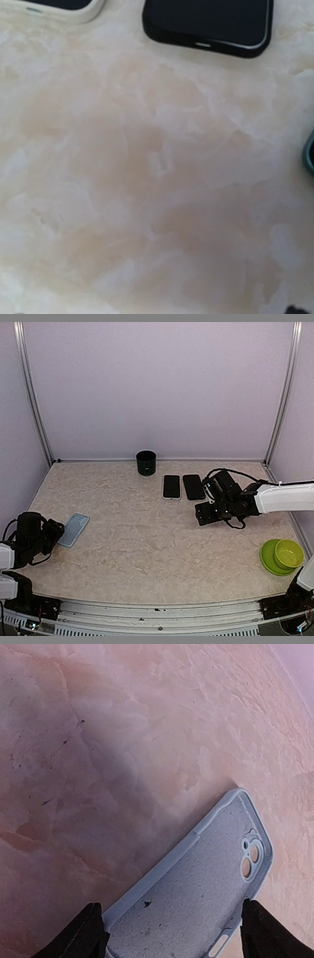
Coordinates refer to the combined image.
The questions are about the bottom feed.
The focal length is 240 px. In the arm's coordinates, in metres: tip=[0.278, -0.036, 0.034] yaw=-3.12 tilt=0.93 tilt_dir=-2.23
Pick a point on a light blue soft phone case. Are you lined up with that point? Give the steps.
Light blue soft phone case: at (195, 884)
Going straight down, the gripper lands at: (137, 903)
Gap right in the picture ≈ 0.042 m
Gap up in the picture ≈ 0.006 m
Picture right, in the arm's axes = (cos(yaw), sin(yaw)) = (cos(-3.12), sin(-3.12)) = (-1.000, -0.022)
Picture up, in the arm's axes = (-sin(yaw), cos(yaw)) = (0.022, -1.000)
Move = gap right * picture right + gap up * picture up = 0.042 * (-1.000, -0.022) + 0.006 * (0.022, -1.000) = (-0.042, -0.007) m
Target = tip + move = (0.278, -0.036) + (-0.042, -0.007) = (0.236, -0.043) m
Length of the move = sqrt((-0.042)^2 + (-0.007)^2) = 0.043 m
Lined up (within 0.02 m)? 0.043 >= 0.02, so no
